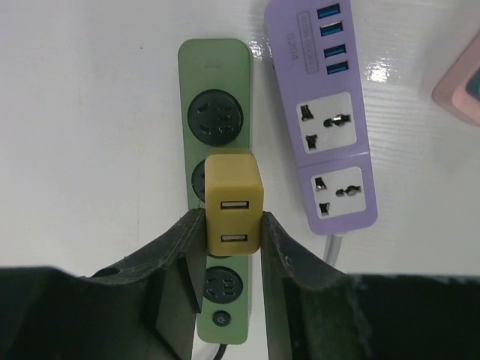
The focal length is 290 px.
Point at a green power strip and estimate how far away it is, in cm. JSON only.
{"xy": [214, 65], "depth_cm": 18.0}
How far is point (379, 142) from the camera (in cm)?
21.7
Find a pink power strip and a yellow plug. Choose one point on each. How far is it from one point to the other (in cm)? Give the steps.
Pink power strip: pixel (452, 95), depth ≈ 17.8 cm
Yellow plug: pixel (234, 187), depth ≈ 12.5 cm
Difference across the image ≈ 14.4 cm
Depth difference = 17.8 − 12.5 = 5.3 cm
Total distance = √(difference across the image² + depth difference²) = √(14.4² + 5.3²) = 15.3 cm
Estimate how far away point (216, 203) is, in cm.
12.6
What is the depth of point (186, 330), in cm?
5.6
